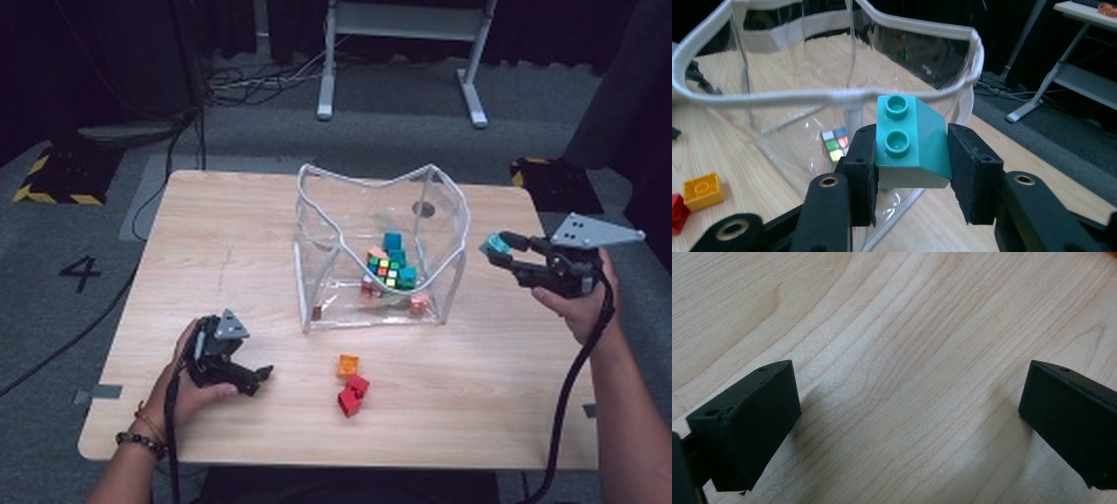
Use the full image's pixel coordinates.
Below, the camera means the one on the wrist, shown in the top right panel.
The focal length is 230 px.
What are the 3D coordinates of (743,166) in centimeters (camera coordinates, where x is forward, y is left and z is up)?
(31.6, 20.9, -5.6)

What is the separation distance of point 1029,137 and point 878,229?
4.912 ft

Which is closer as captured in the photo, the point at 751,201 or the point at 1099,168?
the point at 751,201

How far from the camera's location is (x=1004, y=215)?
6.8 centimetres

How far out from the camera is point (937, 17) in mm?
1463

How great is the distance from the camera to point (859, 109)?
5.17 inches

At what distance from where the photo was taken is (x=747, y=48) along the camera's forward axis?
0.797 feet

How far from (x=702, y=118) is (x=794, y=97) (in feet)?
1.16

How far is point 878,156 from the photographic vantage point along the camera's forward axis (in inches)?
3.35

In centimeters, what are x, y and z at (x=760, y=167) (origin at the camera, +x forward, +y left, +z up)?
(31.8, 18.7, -5.8)

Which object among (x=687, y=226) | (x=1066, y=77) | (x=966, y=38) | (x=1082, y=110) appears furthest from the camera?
(x=1082, y=110)

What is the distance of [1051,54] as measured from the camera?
5.591ft

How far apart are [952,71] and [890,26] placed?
8.8cm

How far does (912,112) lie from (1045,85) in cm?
190.8

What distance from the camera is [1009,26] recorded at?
6.022ft

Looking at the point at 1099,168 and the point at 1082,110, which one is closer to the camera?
the point at 1099,168

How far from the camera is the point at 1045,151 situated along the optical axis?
4.605ft
